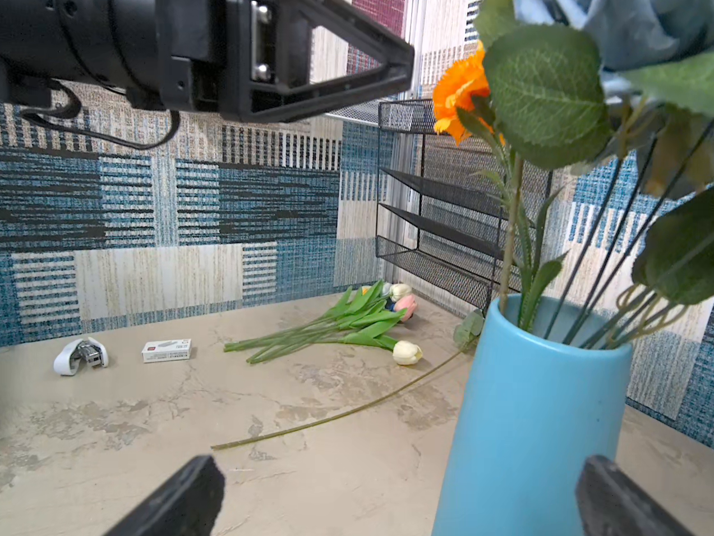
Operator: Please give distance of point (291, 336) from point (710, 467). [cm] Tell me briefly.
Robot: roughly 57.6 cm
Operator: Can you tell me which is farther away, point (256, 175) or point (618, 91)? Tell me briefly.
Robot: I'd go with point (256, 175).
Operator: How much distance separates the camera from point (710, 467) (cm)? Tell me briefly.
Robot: Depth: 39.3 cm.
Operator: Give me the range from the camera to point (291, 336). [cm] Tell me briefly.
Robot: The camera is 63.8 cm from point (291, 336).
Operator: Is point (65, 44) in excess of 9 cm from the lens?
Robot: Yes.
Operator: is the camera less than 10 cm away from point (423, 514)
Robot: No.
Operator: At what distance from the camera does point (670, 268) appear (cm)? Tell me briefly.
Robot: 14.9 cm or so.
